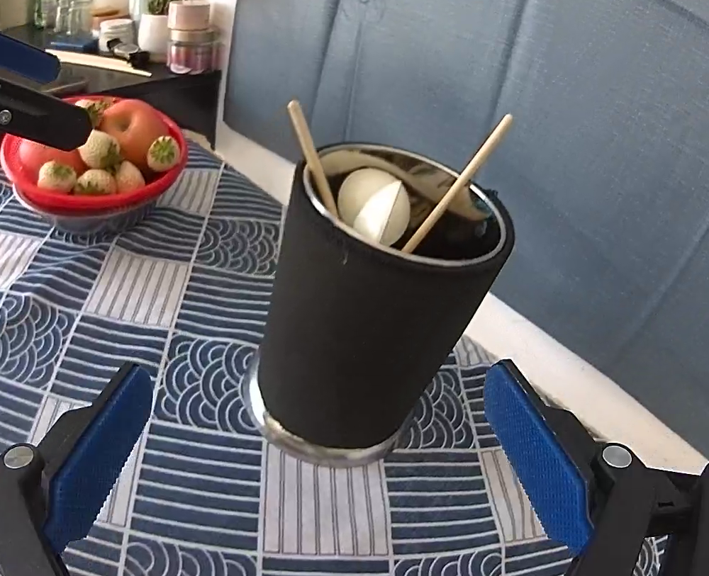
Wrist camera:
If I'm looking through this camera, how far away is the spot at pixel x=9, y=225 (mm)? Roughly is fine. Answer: 318 millimetres
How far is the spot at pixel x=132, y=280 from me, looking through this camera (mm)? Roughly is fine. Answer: 322 millimetres
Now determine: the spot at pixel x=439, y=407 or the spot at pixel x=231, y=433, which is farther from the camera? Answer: the spot at pixel x=439, y=407
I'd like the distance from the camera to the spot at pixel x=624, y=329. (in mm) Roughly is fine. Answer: 330 millimetres
